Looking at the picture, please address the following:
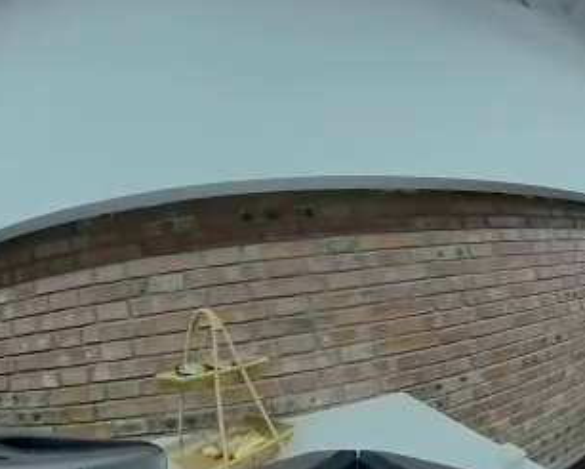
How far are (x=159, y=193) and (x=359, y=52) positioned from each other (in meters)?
0.827

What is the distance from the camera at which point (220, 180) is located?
835mm

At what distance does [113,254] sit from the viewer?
89.6 centimetres

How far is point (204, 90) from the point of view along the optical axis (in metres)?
0.921

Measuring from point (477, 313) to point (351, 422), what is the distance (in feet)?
2.059

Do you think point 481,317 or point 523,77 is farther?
point 523,77

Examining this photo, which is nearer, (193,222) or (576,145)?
(193,222)

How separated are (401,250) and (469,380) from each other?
1.782ft

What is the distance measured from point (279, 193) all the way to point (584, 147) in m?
1.505

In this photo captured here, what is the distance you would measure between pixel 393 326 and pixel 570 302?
0.951 m

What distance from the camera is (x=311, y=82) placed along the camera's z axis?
0.951m

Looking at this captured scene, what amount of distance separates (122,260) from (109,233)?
106 millimetres

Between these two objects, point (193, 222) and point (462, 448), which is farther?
point (193, 222)

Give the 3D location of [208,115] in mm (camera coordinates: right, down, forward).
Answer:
(-256, -362, 895)

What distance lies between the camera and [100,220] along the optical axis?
928mm

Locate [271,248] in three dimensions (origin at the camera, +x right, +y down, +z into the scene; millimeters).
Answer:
(-66, 43, 917)

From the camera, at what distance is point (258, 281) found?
2.902 ft

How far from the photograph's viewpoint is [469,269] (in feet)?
3.060

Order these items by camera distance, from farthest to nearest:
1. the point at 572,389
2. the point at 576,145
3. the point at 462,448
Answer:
the point at 576,145, the point at 572,389, the point at 462,448

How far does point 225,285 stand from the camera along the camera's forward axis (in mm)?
877

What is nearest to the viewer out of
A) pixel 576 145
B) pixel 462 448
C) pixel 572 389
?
pixel 462 448

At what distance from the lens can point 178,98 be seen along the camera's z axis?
910mm

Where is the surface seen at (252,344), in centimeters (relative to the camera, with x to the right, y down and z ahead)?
(-12.8, 31.9, 82.6)
